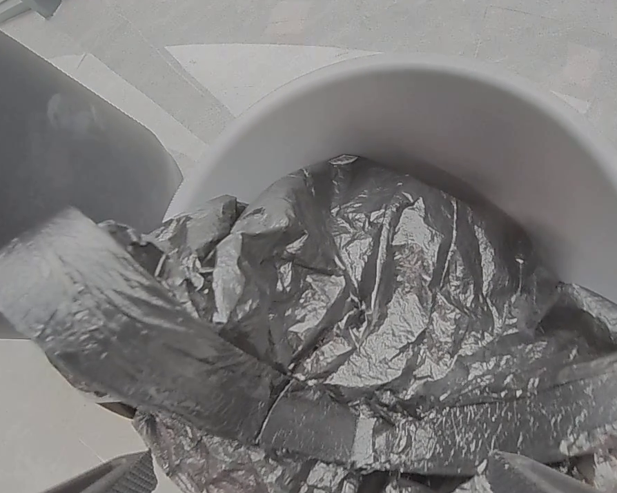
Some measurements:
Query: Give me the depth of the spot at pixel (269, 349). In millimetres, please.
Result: The camera is 116 millimetres from the spot at pixel (269, 349).
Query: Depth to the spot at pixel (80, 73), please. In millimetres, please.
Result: Estimated at 677 millimetres.
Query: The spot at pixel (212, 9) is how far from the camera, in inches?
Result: 22.4 inches from the camera.
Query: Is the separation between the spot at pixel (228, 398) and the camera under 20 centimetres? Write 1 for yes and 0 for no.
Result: 1
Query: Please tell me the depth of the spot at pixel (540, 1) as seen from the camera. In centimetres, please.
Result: Approximately 38.0 centimetres.
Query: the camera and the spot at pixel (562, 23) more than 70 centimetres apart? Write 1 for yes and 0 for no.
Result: 0
